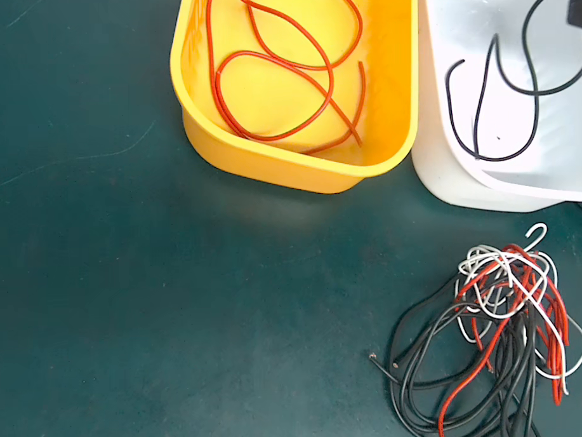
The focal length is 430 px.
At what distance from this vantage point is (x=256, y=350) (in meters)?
0.280

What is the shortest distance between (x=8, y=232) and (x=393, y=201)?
267 mm

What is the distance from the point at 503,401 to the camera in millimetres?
313

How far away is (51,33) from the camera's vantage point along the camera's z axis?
30.8 cm

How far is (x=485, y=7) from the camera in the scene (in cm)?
43.8

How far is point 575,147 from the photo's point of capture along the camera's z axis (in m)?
0.366

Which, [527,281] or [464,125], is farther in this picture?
[464,125]

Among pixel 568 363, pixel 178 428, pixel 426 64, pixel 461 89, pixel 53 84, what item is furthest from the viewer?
pixel 461 89

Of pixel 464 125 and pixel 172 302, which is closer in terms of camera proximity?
pixel 172 302

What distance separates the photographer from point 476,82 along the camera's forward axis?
0.408 meters

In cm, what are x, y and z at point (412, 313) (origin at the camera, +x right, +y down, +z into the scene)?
(9.3, 6.7, 32.0)

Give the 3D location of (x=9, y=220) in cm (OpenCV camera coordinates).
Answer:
(-17.0, 0.2, 26.4)

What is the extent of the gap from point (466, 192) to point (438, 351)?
0.378 ft

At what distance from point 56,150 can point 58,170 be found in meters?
0.014

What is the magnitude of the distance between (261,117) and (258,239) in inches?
3.56

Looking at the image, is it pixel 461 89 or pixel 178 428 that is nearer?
pixel 178 428

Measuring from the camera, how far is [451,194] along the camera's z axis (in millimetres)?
335

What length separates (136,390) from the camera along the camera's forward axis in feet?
0.834

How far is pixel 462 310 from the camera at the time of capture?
0.316 metres

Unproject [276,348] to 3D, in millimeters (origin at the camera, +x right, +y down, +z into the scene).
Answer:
(-9, 81, 284)

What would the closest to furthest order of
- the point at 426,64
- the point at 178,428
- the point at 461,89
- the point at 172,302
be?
the point at 178,428, the point at 172,302, the point at 426,64, the point at 461,89

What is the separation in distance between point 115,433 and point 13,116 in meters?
0.197

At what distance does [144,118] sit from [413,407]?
26.9cm
